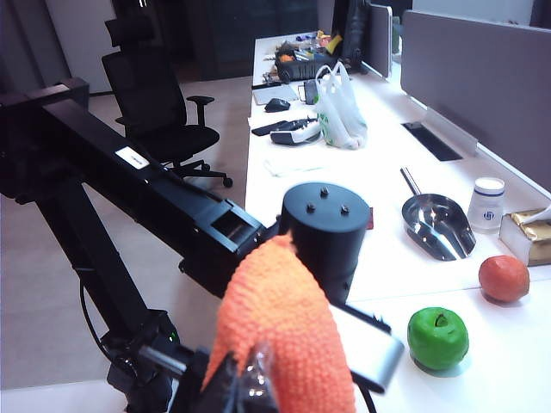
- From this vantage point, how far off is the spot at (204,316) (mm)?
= 1760
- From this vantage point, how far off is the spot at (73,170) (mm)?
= 374
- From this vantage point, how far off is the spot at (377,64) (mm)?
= 2210
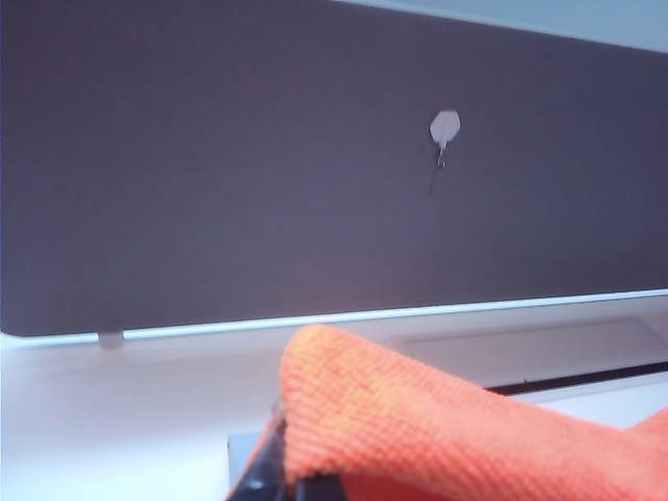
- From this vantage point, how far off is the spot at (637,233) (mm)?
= 634
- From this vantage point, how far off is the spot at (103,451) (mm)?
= 398
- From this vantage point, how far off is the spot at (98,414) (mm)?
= 425
